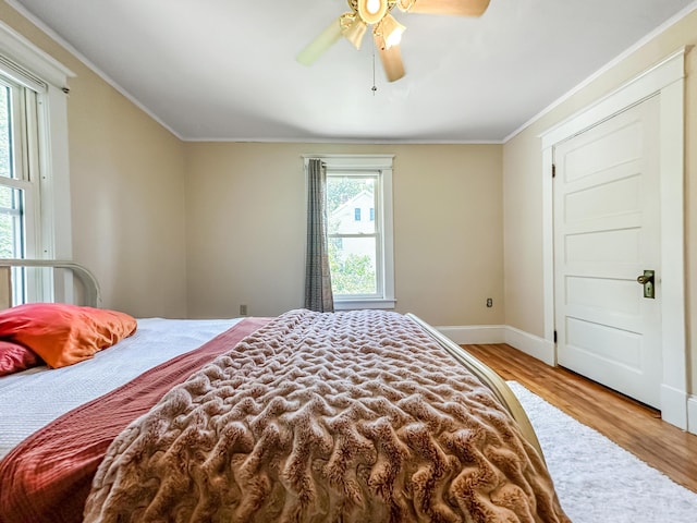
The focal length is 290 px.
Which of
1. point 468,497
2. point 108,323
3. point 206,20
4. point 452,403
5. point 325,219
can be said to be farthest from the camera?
point 325,219

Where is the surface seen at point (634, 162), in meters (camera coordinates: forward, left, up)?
(2.03, -1.98, 0.68)

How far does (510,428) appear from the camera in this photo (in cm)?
66

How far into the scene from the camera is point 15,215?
1.69m

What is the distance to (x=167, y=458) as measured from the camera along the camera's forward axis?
1.94 ft

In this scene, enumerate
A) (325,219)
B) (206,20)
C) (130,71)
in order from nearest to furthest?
1. (206,20)
2. (130,71)
3. (325,219)

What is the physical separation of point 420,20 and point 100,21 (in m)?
1.86

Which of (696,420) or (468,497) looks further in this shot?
(696,420)

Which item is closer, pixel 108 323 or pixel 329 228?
pixel 108 323

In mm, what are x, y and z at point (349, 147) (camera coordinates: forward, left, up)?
(3398, -6, 1323)

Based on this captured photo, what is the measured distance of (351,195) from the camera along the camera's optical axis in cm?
351

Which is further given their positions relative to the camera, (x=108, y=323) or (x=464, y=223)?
(x=464, y=223)

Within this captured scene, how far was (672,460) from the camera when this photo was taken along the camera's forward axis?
147 cm

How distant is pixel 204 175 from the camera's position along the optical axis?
10.9 feet

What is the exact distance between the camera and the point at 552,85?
7.90 ft

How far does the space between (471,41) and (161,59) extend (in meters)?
2.08

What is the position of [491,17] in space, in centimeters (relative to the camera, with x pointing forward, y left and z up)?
(169, -83, 141)

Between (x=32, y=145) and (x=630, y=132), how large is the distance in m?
3.88

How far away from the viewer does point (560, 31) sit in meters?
1.80

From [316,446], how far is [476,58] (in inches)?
97.3

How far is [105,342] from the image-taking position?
1.32 metres

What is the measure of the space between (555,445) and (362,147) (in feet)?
10.2

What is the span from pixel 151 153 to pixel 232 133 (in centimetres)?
82
